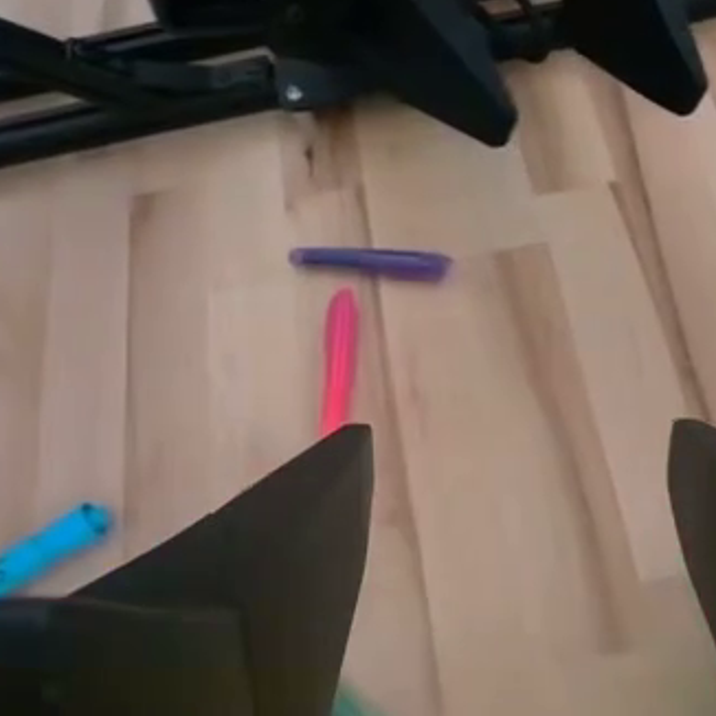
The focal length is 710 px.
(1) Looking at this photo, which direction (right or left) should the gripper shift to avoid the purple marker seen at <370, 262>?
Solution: Right.
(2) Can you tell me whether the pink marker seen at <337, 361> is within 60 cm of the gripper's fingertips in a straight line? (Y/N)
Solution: Y.
